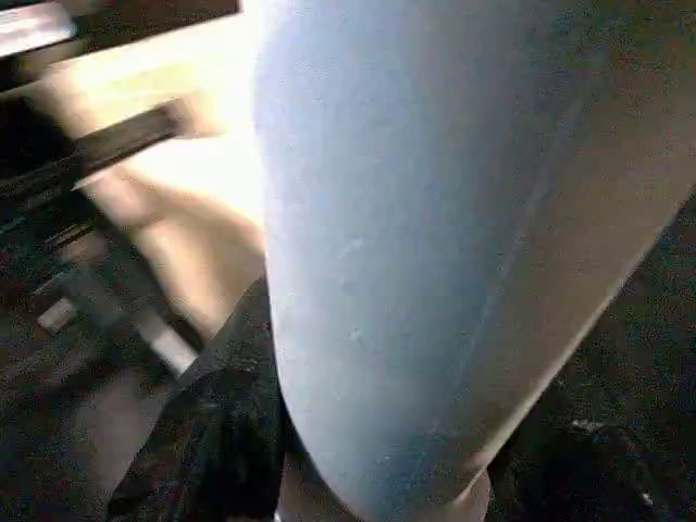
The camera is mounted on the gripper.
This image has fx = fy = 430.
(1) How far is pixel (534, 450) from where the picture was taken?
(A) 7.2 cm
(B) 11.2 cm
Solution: (A) 7.2 cm
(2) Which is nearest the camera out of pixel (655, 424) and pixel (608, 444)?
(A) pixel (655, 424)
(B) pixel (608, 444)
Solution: (B) pixel (608, 444)
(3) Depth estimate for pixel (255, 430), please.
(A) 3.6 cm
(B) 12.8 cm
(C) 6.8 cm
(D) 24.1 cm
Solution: (C) 6.8 cm
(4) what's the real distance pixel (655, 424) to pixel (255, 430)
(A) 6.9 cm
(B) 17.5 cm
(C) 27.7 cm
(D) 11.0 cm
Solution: (B) 17.5 cm
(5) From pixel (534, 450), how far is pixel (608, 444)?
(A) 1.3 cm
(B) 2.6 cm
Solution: (A) 1.3 cm
